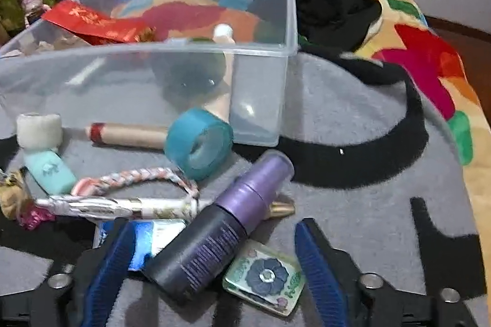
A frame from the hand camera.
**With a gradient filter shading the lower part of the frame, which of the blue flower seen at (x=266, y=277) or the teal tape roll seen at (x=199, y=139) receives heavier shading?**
the blue flower

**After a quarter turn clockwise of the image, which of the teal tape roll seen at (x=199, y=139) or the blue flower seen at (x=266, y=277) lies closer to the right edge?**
the teal tape roll

